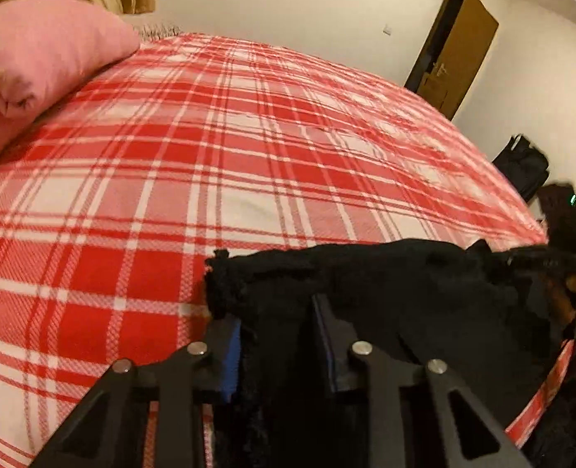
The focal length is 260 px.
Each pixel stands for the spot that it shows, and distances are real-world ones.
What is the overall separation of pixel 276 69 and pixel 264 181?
50.6cm

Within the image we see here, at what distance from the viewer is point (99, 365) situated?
0.281 feet

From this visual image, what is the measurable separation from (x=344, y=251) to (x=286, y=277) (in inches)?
1.90

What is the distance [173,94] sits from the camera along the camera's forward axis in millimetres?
293

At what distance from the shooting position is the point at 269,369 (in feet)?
0.311

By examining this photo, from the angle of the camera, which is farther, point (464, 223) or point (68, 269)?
point (464, 223)

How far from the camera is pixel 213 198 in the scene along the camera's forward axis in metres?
0.182

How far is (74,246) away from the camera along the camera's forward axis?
117mm

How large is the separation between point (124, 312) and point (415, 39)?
2828mm

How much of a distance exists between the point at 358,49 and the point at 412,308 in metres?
2.412

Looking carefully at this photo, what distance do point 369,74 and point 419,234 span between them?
4.620 feet

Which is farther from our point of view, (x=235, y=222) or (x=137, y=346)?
(x=235, y=222)

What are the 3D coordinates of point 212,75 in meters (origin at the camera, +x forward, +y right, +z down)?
(0.388, -0.138, -0.294)

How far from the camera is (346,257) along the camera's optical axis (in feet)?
0.491

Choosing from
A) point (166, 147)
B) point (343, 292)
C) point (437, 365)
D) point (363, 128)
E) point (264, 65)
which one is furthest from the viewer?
point (264, 65)

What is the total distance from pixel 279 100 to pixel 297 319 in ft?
1.223

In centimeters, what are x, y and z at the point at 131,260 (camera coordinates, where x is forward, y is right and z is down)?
(12.8, -9.1, 1.5)

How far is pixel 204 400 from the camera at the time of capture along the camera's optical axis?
61 mm

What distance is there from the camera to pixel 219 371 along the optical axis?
0.068 metres

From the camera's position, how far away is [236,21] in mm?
1389

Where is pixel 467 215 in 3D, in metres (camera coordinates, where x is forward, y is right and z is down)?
(0.344, 0.299, -0.032)

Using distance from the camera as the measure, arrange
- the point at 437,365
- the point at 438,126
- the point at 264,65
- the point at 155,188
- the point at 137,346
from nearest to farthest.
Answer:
1. the point at 437,365
2. the point at 137,346
3. the point at 155,188
4. the point at 264,65
5. the point at 438,126
